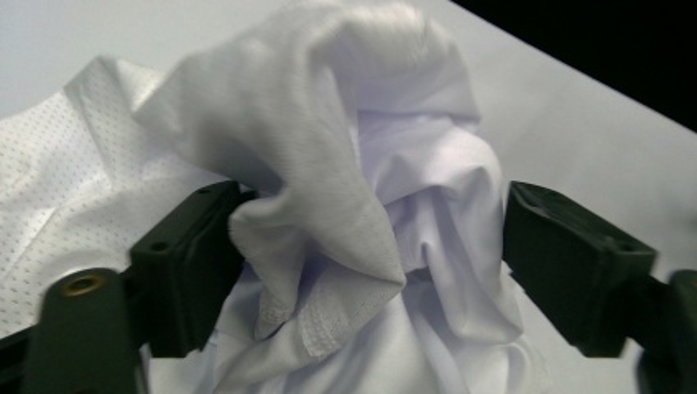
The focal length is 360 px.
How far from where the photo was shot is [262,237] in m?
0.08

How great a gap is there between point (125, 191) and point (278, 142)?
0.07 m

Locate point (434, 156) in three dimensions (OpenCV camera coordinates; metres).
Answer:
(0.022, -0.010, 0.091)

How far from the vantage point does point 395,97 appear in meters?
0.10

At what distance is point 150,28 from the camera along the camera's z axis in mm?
248

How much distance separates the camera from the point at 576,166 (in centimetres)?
26.0

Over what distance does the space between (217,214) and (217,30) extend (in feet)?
0.77

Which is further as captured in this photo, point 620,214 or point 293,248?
point 620,214

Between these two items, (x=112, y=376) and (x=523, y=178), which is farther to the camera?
(x=523, y=178)

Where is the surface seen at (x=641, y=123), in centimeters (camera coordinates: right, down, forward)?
(27.3, -6.8, 32.8)

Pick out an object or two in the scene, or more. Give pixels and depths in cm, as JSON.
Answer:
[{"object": "cloth", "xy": [329, 164], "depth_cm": 6.6}]

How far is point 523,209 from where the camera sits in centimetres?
8.8

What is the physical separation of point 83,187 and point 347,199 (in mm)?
85

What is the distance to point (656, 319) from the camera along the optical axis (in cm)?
6.3

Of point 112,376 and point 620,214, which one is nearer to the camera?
point 112,376

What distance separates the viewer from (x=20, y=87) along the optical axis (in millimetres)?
191

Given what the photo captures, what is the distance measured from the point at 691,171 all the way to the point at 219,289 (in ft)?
1.26

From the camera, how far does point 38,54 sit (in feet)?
0.68
